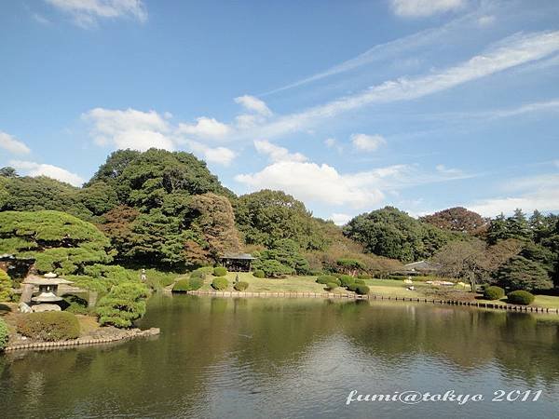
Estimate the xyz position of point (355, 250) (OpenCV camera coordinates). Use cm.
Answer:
(1091, 582, 6206)

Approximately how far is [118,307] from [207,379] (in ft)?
24.8

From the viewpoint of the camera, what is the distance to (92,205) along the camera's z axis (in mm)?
47625

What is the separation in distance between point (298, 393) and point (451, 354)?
9067mm

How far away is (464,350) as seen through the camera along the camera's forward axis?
19.4m

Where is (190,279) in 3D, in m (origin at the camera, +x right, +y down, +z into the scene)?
(-8.15, 6.44, 39.56)

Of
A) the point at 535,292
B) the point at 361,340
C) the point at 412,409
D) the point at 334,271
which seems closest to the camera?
the point at 412,409

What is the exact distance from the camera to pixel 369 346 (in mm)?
19391

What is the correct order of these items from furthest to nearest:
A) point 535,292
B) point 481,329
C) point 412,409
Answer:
point 535,292 > point 481,329 > point 412,409

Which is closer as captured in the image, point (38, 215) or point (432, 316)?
point (38, 215)

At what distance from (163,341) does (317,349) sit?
6606 mm

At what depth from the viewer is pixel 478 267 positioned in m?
41.7

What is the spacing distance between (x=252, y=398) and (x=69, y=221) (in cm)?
1403

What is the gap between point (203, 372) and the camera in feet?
47.1

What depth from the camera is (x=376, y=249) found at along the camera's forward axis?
64.1 meters

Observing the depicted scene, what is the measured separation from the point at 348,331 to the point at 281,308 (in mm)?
8609

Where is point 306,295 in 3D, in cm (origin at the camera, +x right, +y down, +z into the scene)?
(257, 806, 4041)

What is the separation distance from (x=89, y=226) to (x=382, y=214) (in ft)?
176

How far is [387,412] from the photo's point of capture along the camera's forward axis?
1169 centimetres

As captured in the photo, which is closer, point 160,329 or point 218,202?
point 160,329

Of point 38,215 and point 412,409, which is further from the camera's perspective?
point 38,215

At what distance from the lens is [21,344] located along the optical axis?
16.0 meters

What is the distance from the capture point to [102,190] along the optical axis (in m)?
49.0
